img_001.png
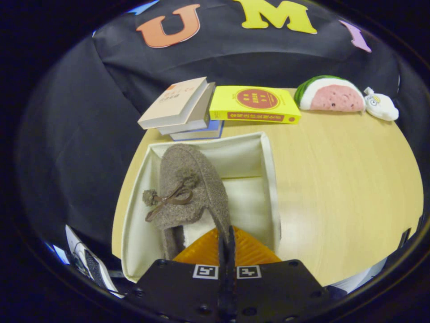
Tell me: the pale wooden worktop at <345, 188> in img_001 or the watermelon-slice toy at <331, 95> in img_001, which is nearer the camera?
The pale wooden worktop is the nearer one.

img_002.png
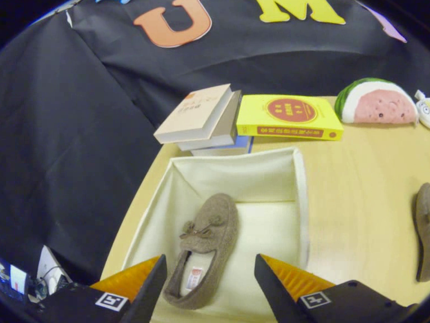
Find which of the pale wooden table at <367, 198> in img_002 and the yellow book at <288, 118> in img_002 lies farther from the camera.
My answer is the yellow book.

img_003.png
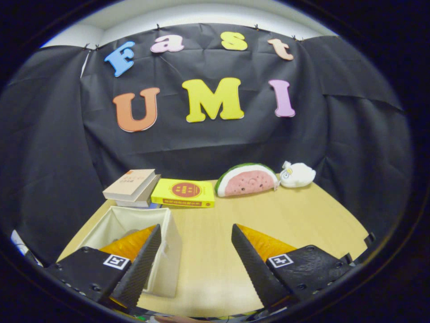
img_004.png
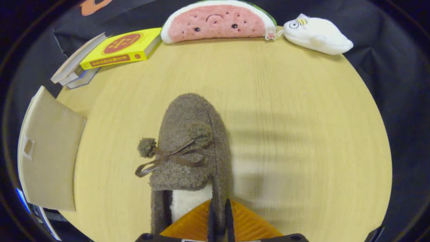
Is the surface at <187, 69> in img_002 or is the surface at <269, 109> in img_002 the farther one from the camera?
The surface at <187, 69> in img_002, by depth.

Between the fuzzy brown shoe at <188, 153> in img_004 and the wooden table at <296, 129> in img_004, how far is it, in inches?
roughly 6.2 inches

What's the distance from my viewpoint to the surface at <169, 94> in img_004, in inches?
Approximately 10.1 inches.

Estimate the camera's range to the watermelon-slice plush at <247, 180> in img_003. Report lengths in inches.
It's 24.3 inches away.

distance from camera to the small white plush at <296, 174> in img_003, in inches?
24.8 inches, roughly.

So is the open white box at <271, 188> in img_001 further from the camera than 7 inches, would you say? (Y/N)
N

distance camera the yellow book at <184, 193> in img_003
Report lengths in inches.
23.0 inches from the camera.

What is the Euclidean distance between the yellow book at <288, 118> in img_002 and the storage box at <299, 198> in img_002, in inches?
Around 12.4 inches, point to point.

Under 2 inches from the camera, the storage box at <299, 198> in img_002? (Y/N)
N

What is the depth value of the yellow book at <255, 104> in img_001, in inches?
I'd say 14.8 inches.

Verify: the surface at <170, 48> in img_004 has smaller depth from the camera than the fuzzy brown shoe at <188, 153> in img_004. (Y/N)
N

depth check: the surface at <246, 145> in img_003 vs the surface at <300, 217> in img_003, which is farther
The surface at <246, 145> in img_003 is farther.

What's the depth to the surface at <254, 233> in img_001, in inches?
Somewhere near 9.0 inches.

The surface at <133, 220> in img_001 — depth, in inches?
Around 6.4 inches.

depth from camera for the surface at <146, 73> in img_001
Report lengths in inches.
It's about 22.9 inches away.

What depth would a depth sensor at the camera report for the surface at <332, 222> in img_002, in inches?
I'd estimate 9.6 inches.

